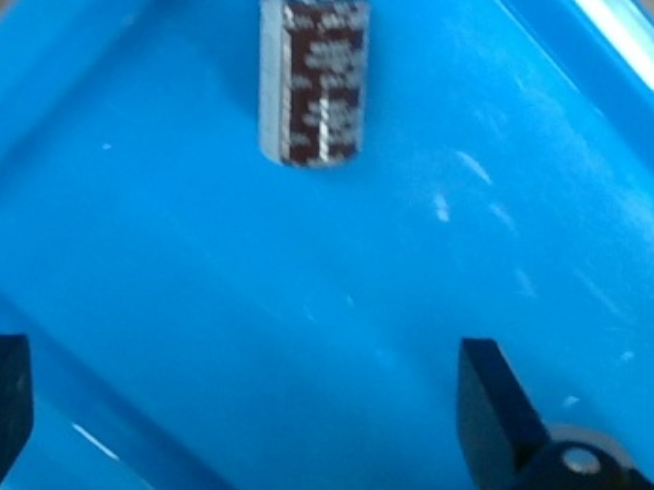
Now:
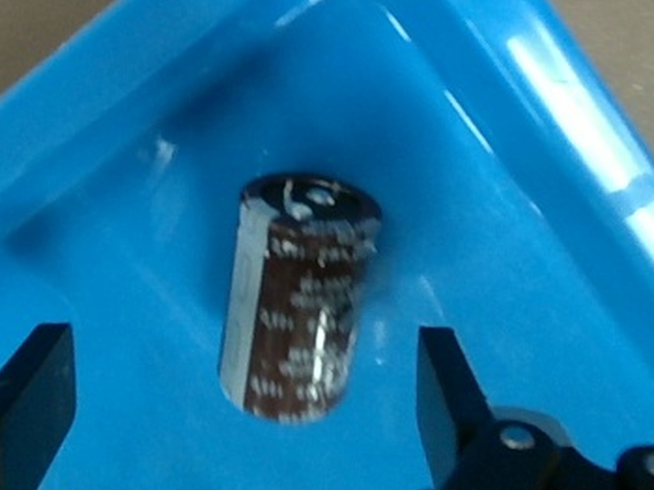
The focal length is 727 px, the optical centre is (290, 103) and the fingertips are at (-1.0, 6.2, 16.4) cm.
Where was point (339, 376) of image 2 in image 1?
[351, 128]
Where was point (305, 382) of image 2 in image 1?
[324, 130]
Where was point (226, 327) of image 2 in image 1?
[260, 100]
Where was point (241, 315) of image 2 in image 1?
[270, 86]
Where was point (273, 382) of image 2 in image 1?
[300, 133]
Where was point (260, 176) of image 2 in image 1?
out of view
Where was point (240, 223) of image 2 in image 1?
[261, 15]
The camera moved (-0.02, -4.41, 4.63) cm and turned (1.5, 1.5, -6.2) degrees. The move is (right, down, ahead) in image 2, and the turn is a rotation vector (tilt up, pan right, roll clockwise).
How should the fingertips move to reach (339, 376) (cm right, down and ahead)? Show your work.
In image 1: (351, 128)
Lens distortion: small
With the camera's turn undone = (351, 128) rotated by (-1.5, -1.5, 6.2) degrees = (328, 152)
Disparity in y = 152 − 376 = -224 px
Pixels from centre = 152 − 103 = 49 px
Depth = (focal length × move down − pixels from centre × move ahead) ÷ disparity = (727 × (-4.41) − 49 × 4.63) ÷ (-224) = (-3206.07 − 226.87) ÷ (-224) = -3432.94 ÷ (-224) = 15.3 cm
Right of the camera = (x − centre x) × depth ÷ focal length = (339 − 290) × 15.3 ÷ 727 = 1.0 cm
Down from the camera = (y − centre y) × depth ÷ focal length = (376 − 103) × 15.3 ÷ 727 = 5.7 cm
Offset = (right, down, depth) − fingertips = (1.0, 5.7, 15.3) − (-1.0, 6.2, 16.4) = (2.0, -0.5, -1.1) cm
Would the fingertips close on that exact spot? maybe
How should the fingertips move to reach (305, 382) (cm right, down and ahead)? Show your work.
In image 1: (324, 130)
Lens distortion: small
With the camera's turn undone = (324, 130) rotated by (-1.5, -1.5, 6.2) degrees = (301, 152)
Disparity in y = 152 − 382 = -230 px
Pixels from centre = 152 − 103 = 49 px
Depth = (focal length × move down − pixels from centre × move ahead) ÷ disparity = (727 × (-4.41) − 49 × 4.63) ÷ (-230) = (-3206.07 − 226.87) ÷ (-230) = -3432.94 ÷ (-230) = 14.9 cm
Right of the camera = (x − centre x) × depth ÷ focal length = (305 − 290) × 14.9 ÷ 727 = 0.3 cm
Down from the camera = (y − centre y) × depth ÷ focal length = (382 − 103) × 14.9 ÷ 727 = 5.7 cm
Offset = (right, down, depth) − fingertips = (0.3, 5.7, 14.9) − (-1.0, 6.2, 16.4) = (1.3, -0.5, -1.5) cm
Would the fingertips close on that exact spot? yes
